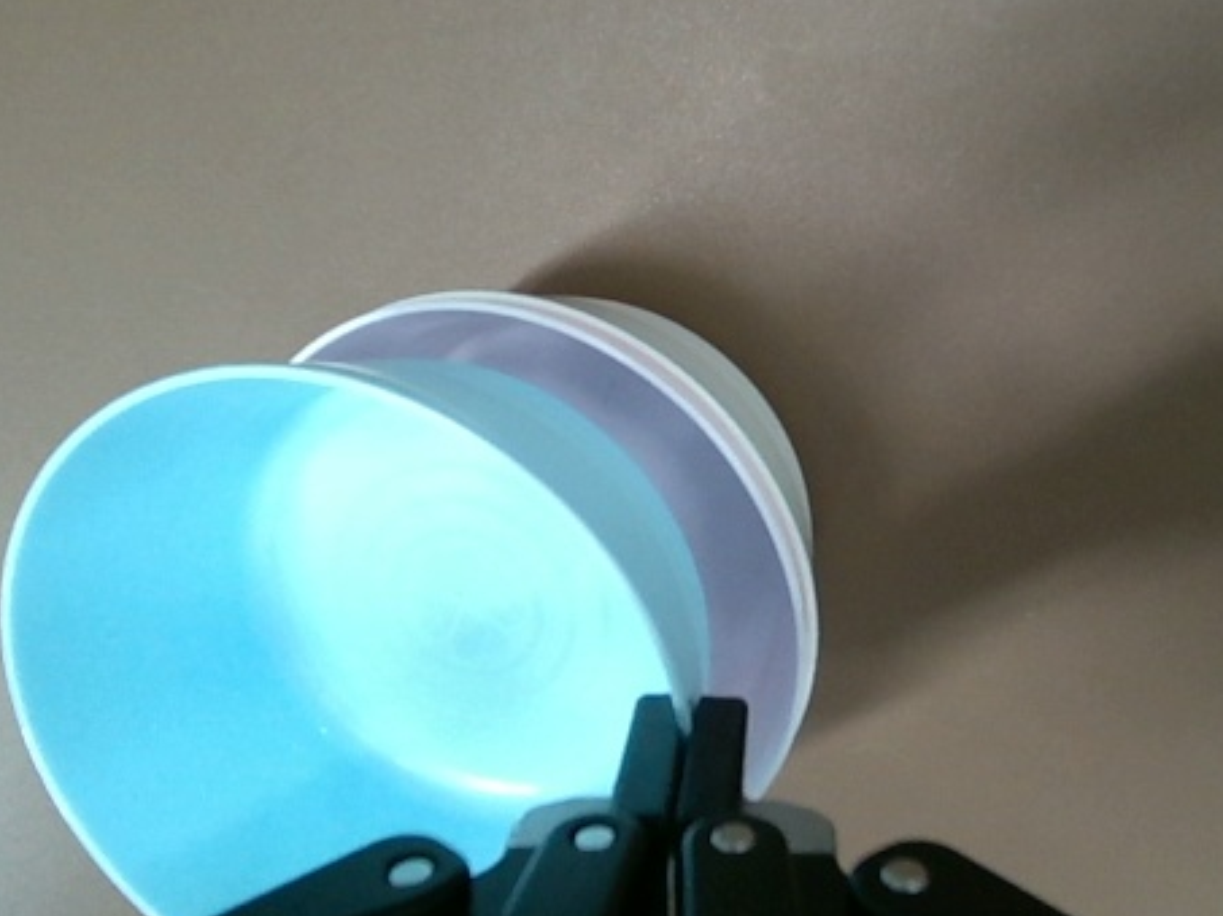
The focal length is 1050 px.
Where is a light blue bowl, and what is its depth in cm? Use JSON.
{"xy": [330, 606], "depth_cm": 20.4}
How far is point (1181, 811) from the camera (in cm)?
23.3
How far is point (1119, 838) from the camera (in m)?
0.24
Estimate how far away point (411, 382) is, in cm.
15.3
